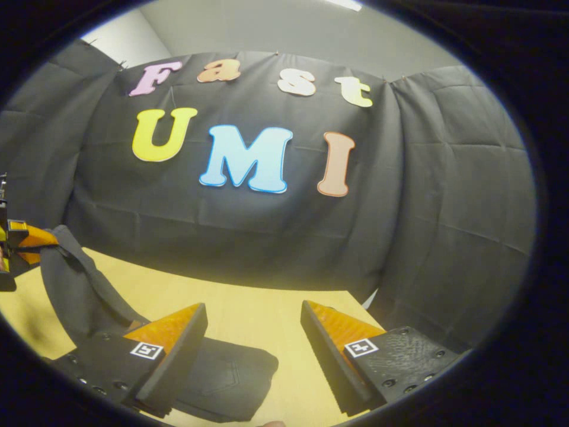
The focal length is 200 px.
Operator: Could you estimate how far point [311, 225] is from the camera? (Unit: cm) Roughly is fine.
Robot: 80 cm
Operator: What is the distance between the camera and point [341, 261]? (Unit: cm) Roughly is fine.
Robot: 84 cm
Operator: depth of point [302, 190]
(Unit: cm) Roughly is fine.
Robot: 78 cm
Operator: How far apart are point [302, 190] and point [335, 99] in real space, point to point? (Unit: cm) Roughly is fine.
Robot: 58 cm
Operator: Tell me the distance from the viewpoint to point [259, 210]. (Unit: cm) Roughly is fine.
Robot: 75 cm
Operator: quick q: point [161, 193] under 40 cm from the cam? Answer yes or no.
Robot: no
